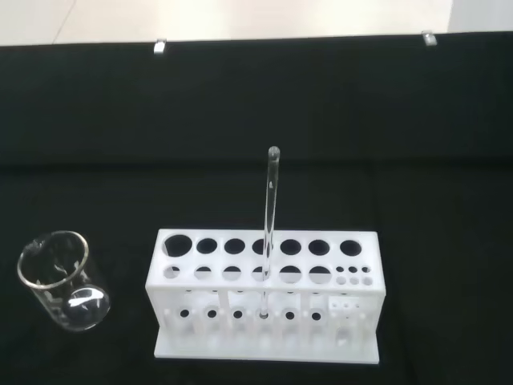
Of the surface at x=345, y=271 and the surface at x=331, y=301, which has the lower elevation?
The surface at x=331, y=301
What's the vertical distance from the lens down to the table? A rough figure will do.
~49 centimeters
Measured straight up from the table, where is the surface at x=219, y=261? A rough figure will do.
~9 centimeters
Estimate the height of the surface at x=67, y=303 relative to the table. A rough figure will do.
~5 centimeters
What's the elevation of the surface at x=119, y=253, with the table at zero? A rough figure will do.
~0 centimeters
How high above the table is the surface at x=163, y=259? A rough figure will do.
~9 centimeters
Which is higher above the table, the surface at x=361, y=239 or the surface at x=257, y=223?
The surface at x=361, y=239
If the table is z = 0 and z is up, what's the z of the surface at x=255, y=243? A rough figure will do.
~8 centimeters
